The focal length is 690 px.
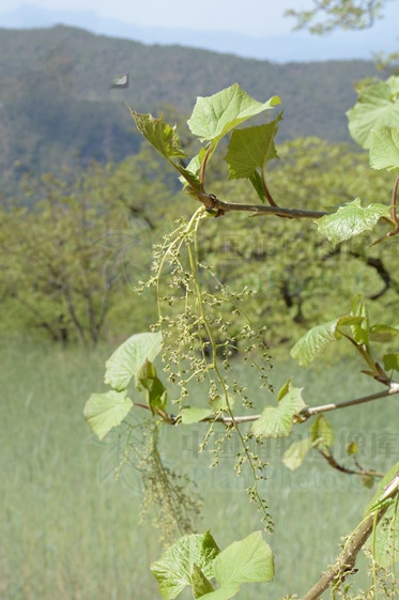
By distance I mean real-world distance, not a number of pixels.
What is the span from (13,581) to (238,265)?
6.99 feet

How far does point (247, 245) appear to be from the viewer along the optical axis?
313 cm

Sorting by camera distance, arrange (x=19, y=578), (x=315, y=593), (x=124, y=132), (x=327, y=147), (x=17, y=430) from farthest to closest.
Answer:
(x=124, y=132) > (x=327, y=147) > (x=17, y=430) > (x=19, y=578) > (x=315, y=593)

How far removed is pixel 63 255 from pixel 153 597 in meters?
2.67

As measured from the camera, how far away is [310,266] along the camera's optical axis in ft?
10.5

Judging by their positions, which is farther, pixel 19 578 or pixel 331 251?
pixel 331 251

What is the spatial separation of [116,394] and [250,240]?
2732 millimetres

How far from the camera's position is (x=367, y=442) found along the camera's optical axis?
2352mm

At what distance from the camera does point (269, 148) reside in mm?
283

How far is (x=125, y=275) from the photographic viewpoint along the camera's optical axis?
3.77 meters

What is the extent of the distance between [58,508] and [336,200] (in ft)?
5.95

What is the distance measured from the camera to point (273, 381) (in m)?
2.80

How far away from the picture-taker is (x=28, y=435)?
2.31m

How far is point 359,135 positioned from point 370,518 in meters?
0.32

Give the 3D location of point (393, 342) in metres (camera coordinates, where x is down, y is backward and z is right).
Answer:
(0.20, -3.29, 0.92)

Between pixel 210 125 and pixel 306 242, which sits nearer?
pixel 210 125

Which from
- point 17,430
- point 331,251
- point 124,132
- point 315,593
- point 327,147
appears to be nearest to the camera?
point 315,593

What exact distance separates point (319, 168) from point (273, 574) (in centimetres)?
355

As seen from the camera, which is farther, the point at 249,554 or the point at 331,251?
the point at 331,251

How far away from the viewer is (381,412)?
2649 mm

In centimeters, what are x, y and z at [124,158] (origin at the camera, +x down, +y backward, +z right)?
(-88, -436, -47)

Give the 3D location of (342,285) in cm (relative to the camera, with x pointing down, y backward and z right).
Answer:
(-7, -323, 67)

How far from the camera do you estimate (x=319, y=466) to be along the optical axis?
2167 millimetres
